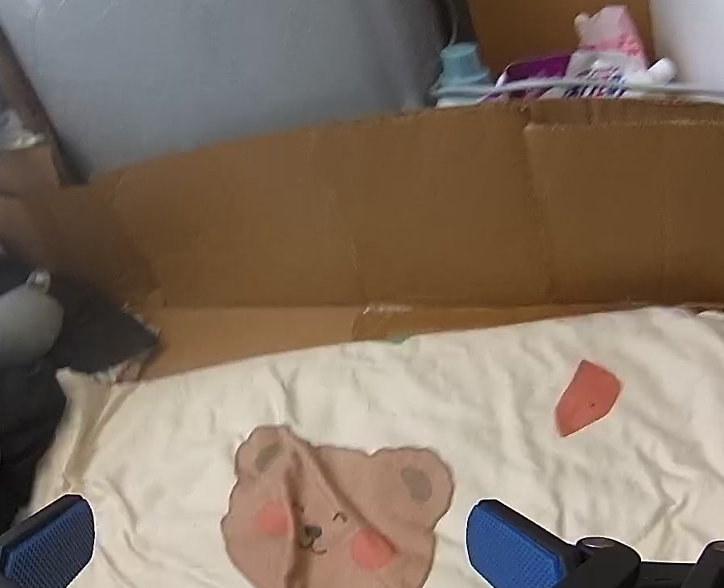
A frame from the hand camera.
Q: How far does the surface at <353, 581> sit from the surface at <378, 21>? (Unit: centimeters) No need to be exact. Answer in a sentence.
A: Measured in 3D, the distance from the surface at <378, 21> to the surface at <353, 581> is 51 cm.
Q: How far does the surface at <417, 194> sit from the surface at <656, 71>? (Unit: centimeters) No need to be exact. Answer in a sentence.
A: Measured in 3D, the distance from the surface at <656, 71> to the surface at <417, 194> is 27 cm.
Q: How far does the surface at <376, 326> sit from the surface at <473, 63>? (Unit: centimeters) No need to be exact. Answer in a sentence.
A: Measured in 3D, the distance from the surface at <473, 63> to the surface at <376, 326> is 31 cm.
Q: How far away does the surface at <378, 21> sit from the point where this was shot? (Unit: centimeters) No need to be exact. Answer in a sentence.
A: Measured from the camera, the surface at <378, 21> is 56 cm away.
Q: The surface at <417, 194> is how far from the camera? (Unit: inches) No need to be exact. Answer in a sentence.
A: Relative to the camera, the surface at <417, 194> sits at a depth of 23 in.
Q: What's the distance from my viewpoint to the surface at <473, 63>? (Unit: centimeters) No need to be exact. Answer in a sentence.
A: The surface at <473, 63> sits 60 cm from the camera.
